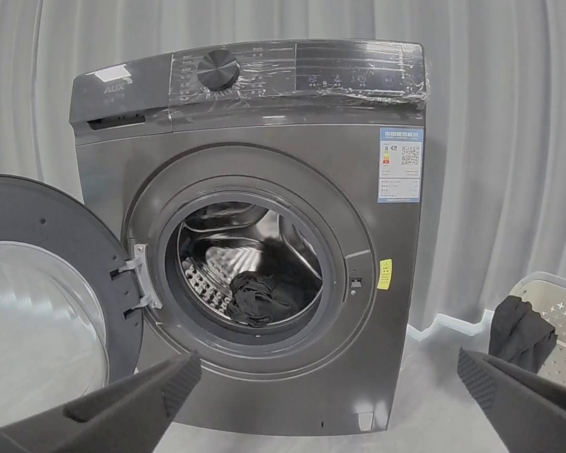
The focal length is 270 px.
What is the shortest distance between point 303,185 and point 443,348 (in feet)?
2.776

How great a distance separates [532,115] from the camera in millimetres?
634

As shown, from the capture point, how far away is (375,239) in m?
0.408

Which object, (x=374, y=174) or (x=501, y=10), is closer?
(x=374, y=174)

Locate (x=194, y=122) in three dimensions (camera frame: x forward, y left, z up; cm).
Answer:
(38.4, 13.3, 15.1)

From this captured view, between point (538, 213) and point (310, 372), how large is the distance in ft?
3.024

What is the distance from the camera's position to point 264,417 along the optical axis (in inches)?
22.70

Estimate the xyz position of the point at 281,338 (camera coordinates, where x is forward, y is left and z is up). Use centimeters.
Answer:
(51.9, 0.6, -22.1)

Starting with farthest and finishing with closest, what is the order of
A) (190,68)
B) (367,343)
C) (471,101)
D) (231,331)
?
1. (471,101)
2. (231,331)
3. (367,343)
4. (190,68)

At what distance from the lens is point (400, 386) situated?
0.707 meters

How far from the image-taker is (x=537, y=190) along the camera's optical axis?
69.2 centimetres

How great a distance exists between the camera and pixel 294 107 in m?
0.359

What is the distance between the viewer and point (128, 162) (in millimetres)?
421

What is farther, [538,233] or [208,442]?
[538,233]

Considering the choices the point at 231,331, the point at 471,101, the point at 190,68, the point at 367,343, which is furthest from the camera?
the point at 471,101

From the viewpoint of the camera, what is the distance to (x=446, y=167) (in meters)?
0.711

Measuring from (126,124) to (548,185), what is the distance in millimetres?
1196

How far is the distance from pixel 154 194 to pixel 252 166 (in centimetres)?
17.8

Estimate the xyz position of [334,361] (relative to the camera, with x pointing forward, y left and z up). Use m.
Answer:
(0.494, -0.094, -0.263)

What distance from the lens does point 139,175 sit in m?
0.427

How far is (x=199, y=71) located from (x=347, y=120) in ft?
0.728

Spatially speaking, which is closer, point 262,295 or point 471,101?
point 262,295

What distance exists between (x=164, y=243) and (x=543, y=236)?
118.6cm
